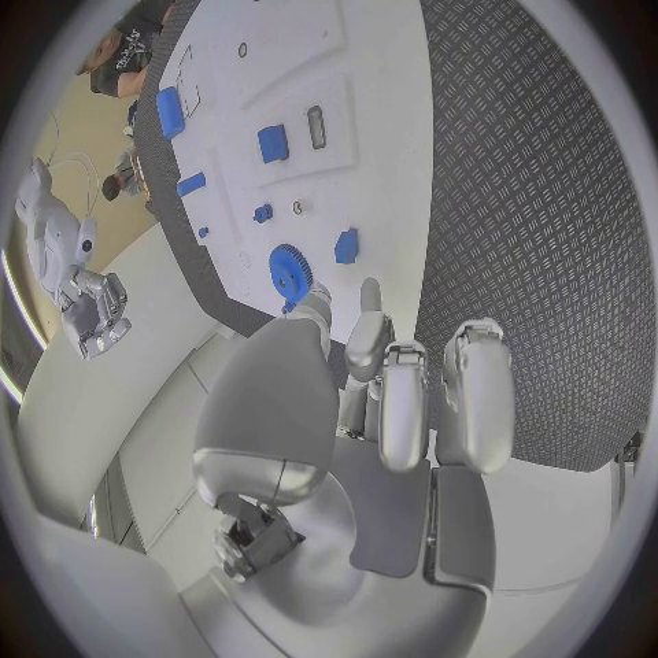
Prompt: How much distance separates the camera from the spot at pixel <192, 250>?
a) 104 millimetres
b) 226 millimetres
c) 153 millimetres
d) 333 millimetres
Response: d

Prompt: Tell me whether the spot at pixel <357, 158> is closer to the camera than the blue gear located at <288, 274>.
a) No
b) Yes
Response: b

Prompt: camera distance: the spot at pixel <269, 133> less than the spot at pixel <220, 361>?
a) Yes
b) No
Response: a

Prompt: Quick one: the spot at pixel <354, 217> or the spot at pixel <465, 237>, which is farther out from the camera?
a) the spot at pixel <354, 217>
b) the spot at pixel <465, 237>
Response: a

